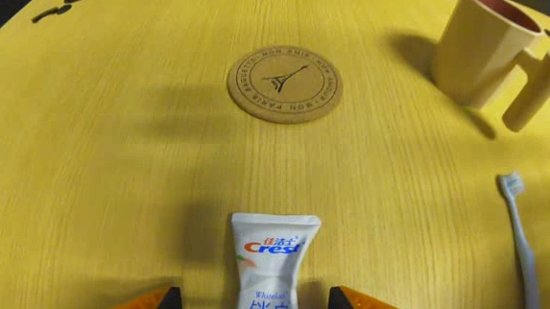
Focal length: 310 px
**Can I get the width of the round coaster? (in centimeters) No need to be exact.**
The estimated width of the round coaster is 9 cm.

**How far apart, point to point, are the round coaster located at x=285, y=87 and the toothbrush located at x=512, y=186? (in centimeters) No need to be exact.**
The estimated distance from the toothbrush located at x=512, y=186 to the round coaster located at x=285, y=87 is 21 cm.

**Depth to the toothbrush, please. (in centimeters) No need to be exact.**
In this image, the depth of the toothbrush is roughly 18 cm.

